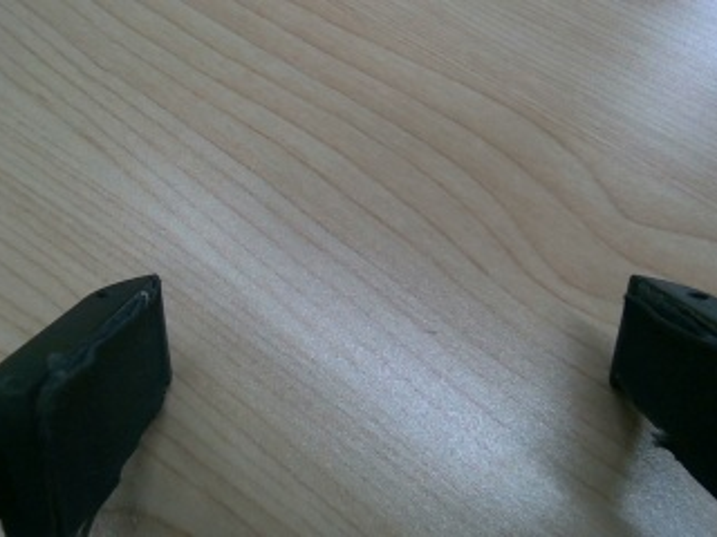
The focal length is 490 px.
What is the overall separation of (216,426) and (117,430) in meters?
0.027

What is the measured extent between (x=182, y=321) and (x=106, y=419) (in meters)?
0.040

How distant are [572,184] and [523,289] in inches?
1.31

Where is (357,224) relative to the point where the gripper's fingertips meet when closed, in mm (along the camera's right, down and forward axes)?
(-6, -17, 3)

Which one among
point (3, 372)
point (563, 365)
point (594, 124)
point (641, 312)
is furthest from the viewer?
point (594, 124)

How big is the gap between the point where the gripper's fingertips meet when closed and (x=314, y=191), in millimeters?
31

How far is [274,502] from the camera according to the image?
0.089 m

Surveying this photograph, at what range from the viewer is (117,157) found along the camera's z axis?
12.4 cm

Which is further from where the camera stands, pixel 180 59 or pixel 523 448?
pixel 180 59

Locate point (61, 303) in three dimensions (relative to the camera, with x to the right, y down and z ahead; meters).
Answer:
(-0.066, 0.008, 0.106)

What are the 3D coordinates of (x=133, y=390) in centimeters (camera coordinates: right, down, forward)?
(-3.4, 1.9, 7.3)

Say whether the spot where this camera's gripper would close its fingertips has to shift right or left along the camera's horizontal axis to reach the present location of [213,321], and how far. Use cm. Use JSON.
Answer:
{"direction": "left", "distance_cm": 3.7}

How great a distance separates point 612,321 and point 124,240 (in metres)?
0.112

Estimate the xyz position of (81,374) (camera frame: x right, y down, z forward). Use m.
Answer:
(-0.035, 0.013, 0.060)

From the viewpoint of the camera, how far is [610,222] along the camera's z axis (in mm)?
117

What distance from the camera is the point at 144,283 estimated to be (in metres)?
0.080

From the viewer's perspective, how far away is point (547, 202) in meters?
0.119

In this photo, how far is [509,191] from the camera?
12.1cm

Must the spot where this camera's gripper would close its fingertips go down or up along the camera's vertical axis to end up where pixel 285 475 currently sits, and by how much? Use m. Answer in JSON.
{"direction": "down", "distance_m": 0.032}

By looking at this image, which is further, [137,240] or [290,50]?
[290,50]

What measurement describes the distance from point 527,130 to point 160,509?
0.122 m

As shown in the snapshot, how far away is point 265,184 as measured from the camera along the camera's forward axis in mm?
121

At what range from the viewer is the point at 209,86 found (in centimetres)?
13.6

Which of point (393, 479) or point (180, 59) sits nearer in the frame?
point (393, 479)

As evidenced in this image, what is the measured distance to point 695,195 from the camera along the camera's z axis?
12.1cm

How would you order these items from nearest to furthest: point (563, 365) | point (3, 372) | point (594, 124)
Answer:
point (3, 372), point (563, 365), point (594, 124)

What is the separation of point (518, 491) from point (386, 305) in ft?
0.144
